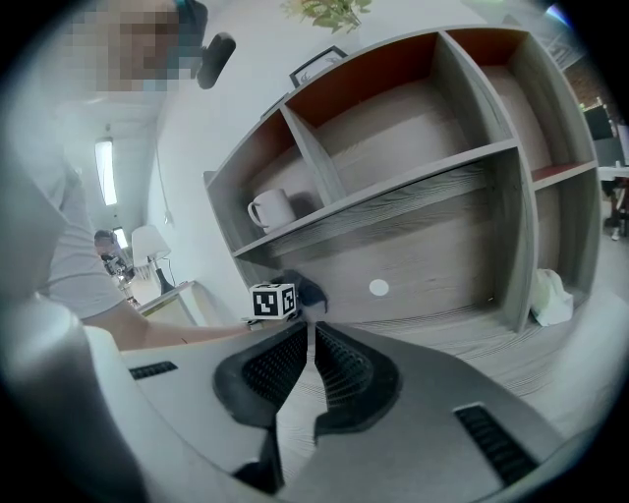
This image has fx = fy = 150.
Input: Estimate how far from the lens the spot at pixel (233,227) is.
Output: 400 millimeters
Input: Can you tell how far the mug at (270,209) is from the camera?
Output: 318 millimeters
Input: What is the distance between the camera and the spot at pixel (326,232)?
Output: 367 millimeters
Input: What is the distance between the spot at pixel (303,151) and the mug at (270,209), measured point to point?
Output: 150 millimeters
